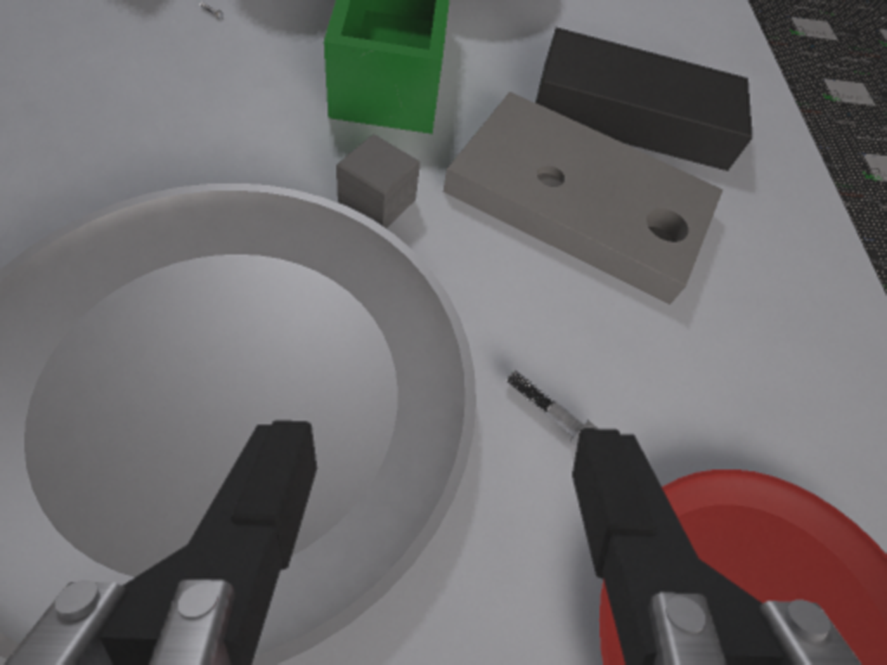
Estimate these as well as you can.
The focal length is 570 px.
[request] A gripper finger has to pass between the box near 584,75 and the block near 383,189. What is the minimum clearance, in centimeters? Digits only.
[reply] 10.5
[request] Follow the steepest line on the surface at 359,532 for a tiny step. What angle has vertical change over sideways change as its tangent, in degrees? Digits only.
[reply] 25
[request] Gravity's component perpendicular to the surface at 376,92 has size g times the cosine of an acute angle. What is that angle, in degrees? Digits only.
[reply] 90
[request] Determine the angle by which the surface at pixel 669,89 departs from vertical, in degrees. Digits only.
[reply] 90
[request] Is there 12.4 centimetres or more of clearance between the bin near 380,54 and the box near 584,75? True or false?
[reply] false
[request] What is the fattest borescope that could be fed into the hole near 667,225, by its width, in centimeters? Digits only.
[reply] 2.3
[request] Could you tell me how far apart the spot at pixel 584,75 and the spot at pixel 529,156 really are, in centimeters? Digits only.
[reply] 7.4
